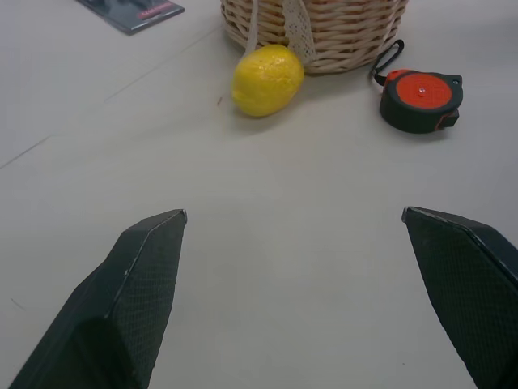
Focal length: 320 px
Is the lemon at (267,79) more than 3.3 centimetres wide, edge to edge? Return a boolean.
true
